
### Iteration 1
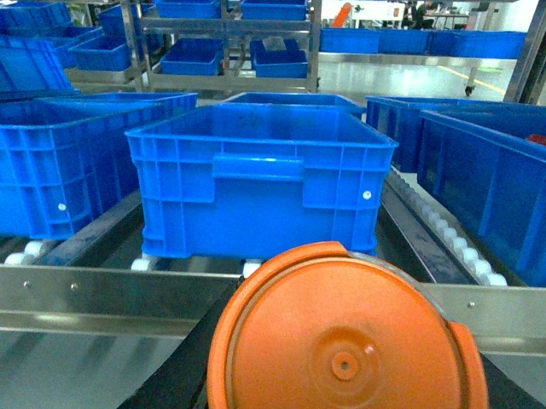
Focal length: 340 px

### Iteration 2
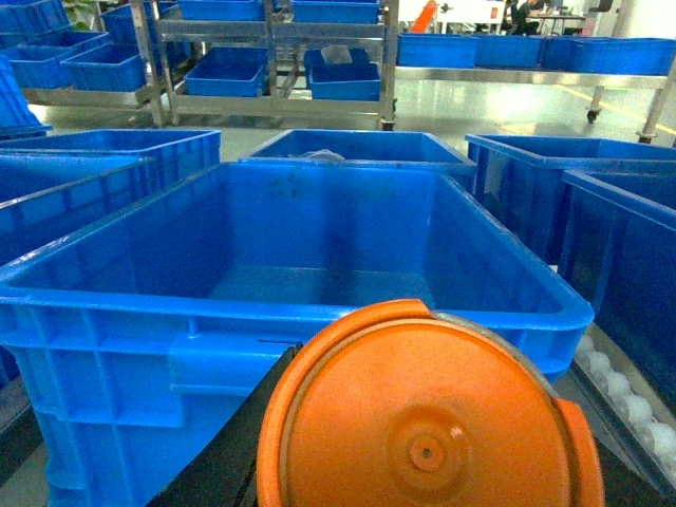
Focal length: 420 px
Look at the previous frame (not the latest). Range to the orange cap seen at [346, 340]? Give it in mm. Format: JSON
{"estimate_mm": 68}
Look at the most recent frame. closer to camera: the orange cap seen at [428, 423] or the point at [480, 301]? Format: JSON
{"estimate": "orange cap seen at [428, 423]"}
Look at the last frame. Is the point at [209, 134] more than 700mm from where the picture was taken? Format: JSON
{"estimate": true}
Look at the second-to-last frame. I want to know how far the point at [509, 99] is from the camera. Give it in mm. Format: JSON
{"estimate_mm": 1131}
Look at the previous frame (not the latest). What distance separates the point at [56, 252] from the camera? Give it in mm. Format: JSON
{"estimate_mm": 430}
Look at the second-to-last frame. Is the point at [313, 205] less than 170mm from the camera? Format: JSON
{"estimate": false}
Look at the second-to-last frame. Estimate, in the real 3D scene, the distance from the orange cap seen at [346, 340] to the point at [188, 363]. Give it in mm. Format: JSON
{"estimate_mm": 31}
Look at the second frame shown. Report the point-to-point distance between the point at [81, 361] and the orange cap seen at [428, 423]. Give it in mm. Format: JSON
{"estimate_mm": 223}
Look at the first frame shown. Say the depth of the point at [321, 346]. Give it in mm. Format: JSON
{"estimate_mm": 67}
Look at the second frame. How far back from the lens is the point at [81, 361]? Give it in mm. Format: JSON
{"estimate_mm": 223}
